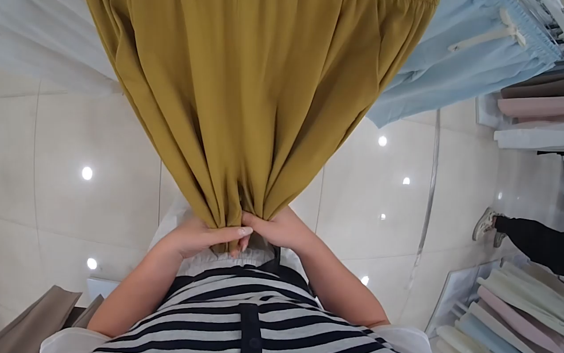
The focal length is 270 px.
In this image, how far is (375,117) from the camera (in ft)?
3.480

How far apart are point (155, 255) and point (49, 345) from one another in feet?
0.663

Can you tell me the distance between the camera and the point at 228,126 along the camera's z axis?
27.6 cm

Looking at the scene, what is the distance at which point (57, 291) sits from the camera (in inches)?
30.48

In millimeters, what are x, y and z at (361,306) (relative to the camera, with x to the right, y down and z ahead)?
(128, 193, 367)

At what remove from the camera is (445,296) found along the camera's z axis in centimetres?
154.3

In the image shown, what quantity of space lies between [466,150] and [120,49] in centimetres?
185.3

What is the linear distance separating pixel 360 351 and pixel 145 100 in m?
0.320

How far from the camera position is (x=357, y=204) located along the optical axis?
4.487 feet

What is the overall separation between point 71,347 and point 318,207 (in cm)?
123.9

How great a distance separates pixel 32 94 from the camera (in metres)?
0.943

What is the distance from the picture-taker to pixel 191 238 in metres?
0.338

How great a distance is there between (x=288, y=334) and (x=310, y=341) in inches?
0.92

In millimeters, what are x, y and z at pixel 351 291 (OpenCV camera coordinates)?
(109, 167, 371)

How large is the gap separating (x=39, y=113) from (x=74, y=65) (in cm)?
80.0

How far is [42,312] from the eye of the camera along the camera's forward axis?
2.035 feet

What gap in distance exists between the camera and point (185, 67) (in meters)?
0.215

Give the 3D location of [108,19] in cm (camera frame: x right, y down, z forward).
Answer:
(-14.4, -13.9, 17.2)
